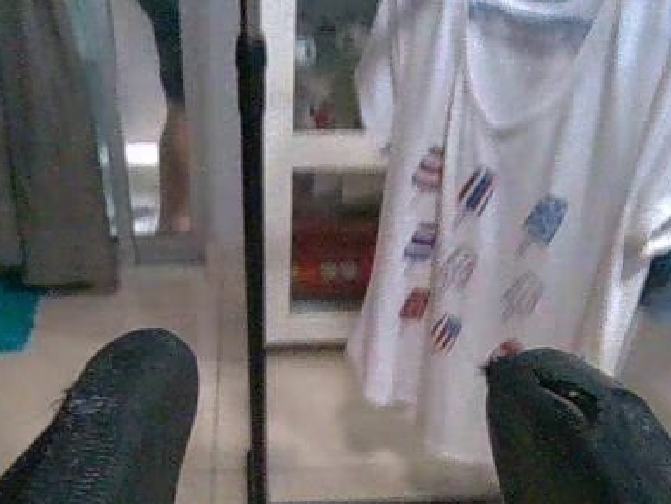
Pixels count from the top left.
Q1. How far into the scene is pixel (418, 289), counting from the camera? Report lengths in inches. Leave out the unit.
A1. 34.4

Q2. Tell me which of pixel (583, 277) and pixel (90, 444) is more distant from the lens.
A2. pixel (583, 277)

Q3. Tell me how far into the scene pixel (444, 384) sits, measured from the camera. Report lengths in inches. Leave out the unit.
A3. 34.7

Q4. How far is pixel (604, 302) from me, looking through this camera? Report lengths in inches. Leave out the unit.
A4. 28.5

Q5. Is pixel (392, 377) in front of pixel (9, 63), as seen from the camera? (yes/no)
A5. Yes

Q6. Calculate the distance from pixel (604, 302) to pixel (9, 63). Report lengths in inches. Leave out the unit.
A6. 44.0

